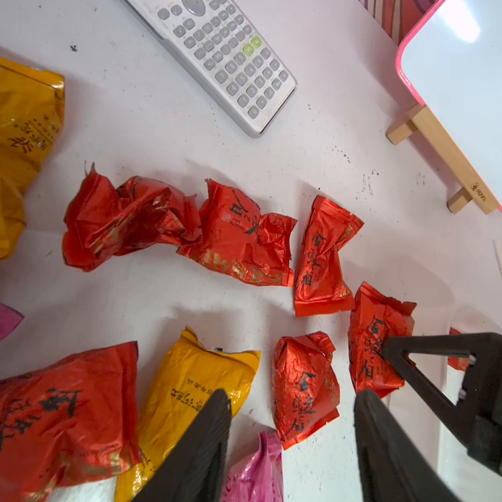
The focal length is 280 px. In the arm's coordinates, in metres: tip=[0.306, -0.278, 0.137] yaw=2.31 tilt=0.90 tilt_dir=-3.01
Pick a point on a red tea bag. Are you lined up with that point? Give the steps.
Red tea bag: pixel (306, 387)
Going straight down, the gripper lands at: (200, 367)
Error right in the picture ~ 0.075 m
Error up in the picture ~ -0.018 m
Picture right, in the arm's axes = (cos(yaw), sin(yaw)) = (cos(2.31), sin(2.31)) = (-0.674, 0.739)
Picture up, in the arm's axes = (-sin(yaw), cos(yaw)) = (-0.739, -0.674)
Move = error right * picture right + error up * picture up = 0.075 * (-0.674, 0.739) + (-0.018) * (-0.739, -0.674) = (-0.037, 0.068) m
Target = tip + move = (0.306, -0.278) + (-0.037, 0.068) = (0.269, -0.210) m
Distance to move = sqrt((-0.037)**2 + 0.068**2) = 0.077 m
Lined up (within 0.02 m)? 0.077 >= 0.02, so no
